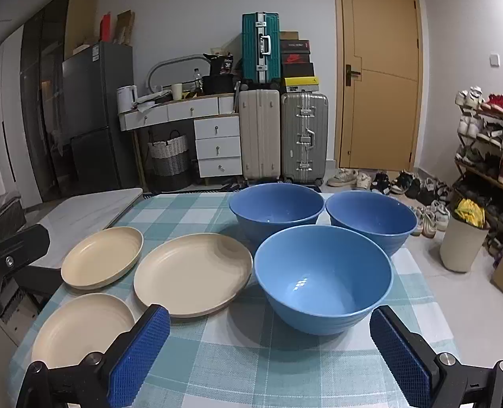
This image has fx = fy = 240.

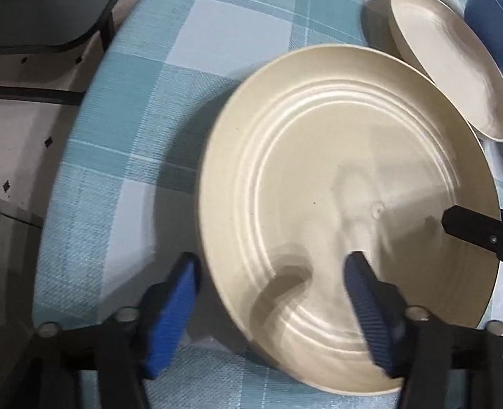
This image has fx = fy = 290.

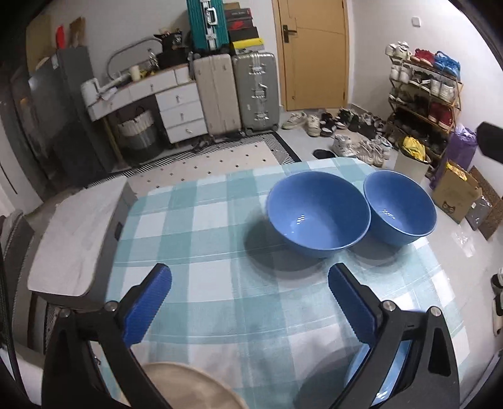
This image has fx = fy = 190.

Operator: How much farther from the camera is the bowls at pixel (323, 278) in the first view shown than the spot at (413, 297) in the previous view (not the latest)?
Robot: 18.4 centimetres
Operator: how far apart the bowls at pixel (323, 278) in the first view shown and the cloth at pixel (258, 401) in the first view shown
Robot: 19.8 centimetres
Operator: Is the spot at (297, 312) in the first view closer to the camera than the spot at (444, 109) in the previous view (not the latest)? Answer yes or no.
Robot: No
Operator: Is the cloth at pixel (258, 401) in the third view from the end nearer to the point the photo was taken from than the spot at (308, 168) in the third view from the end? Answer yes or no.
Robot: Yes
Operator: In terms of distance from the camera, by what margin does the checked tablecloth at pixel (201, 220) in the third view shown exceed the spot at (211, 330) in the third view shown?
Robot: 15.7 centimetres
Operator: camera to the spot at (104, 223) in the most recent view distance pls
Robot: 55.7 centimetres
